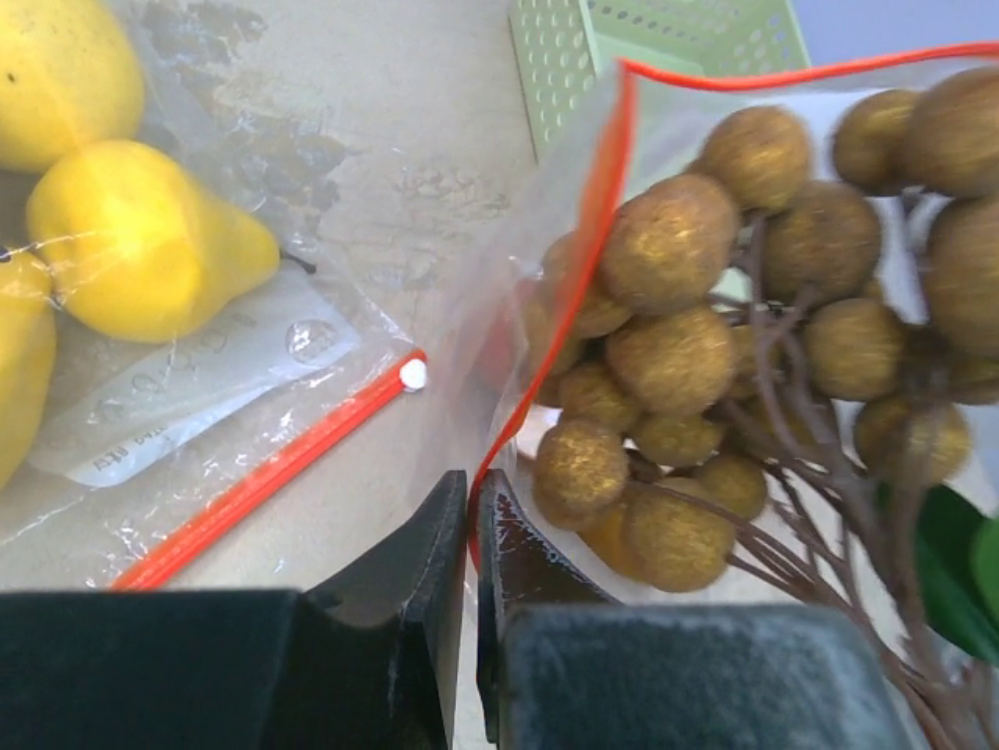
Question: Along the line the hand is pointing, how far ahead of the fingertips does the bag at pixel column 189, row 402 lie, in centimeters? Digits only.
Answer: 9.0

